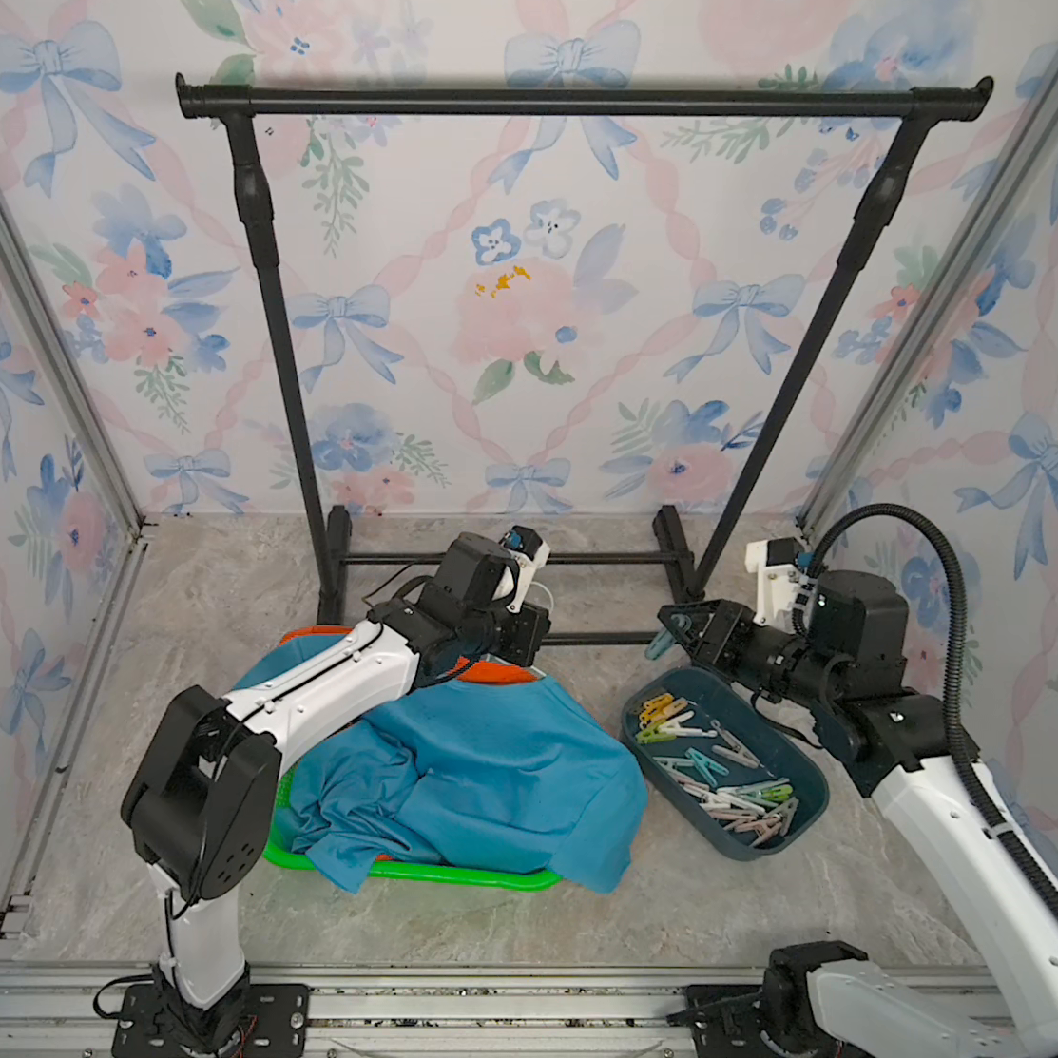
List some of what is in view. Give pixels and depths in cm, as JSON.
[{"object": "black clothes rack", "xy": [682, 585], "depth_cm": 110.8}]
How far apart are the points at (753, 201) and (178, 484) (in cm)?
94.9
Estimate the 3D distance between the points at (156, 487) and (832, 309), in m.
1.02
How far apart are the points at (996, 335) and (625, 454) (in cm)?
49.0
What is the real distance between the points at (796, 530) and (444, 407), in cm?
66.5
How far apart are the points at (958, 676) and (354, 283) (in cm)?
81.4
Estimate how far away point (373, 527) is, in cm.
122.8
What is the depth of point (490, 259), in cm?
93.4
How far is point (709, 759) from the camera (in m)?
0.94
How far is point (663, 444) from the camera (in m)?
1.17
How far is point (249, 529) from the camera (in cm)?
122.4
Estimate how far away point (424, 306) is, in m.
0.98
